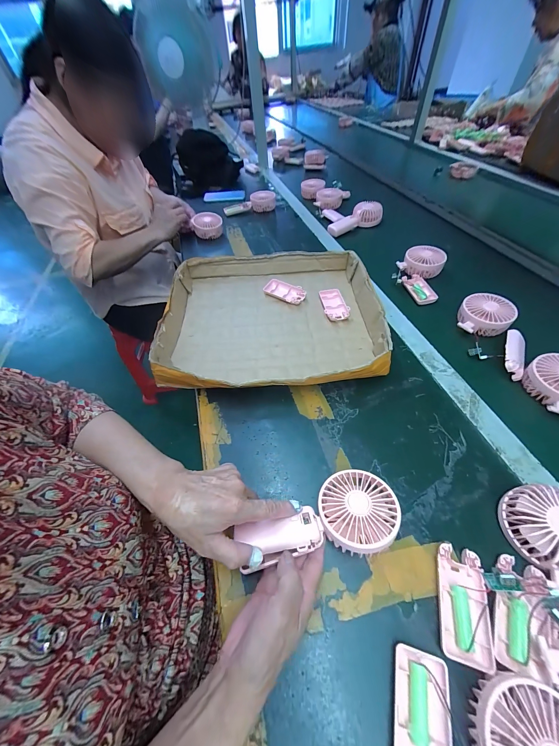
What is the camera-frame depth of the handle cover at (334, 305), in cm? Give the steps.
Edges: (330, 289), (340, 321)
True size parallel to the image plane ≈ 7.3 cm
Apparent size = √((340 - 330)² + (321 - 289)²) = 34 px
Focal length ≈ 260 px
Depth = focal length · true size / apparent size = 260 · 7.3 / 34 = 55.8 cm
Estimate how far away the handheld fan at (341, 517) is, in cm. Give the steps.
Edges: (233, 534), (401, 508)
True size parallel to the image plane ≈ 18.9 cm
Apparent size = √((401 - 233)² + (534 - 508)²) = 170 px
Depth = focal length · true size / apparent size = 260 · 18.9 / 170 = 28.9 cm
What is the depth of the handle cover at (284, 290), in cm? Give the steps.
Edges: (265, 285), (305, 299)
True size parallel to the image plane ≈ 9.6 cm
Apparent size = √((305 - 265)² + (299 - 285)²) = 42 px
Depth = focal length · true size / apparent size = 260 · 9.6 / 42 = 59.4 cm
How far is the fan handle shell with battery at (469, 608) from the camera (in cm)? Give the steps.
Edges: (449, 543), (464, 665)
True size parallel to the image plane ≈ 12.5 cm
Apparent size = √((464 - 449)² + (665 - 543)²) = 123 px
Depth = focal length · true size / apparent size = 260 · 12.5 / 123 = 26.4 cm
